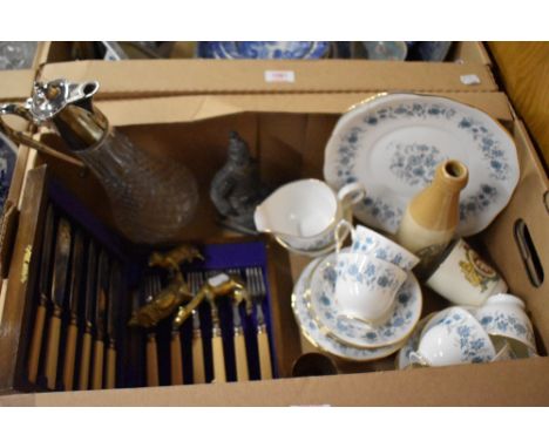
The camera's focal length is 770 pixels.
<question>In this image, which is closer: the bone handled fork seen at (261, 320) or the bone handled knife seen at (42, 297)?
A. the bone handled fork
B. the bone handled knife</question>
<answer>B.</answer>
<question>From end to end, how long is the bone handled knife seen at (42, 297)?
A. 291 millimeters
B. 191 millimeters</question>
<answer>B.</answer>
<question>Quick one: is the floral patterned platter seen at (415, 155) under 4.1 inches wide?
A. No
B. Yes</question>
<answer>A.</answer>
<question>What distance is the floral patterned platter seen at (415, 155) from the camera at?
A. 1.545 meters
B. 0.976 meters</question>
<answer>B.</answer>
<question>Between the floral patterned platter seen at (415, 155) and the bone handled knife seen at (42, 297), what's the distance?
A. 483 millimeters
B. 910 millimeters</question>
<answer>A.</answer>
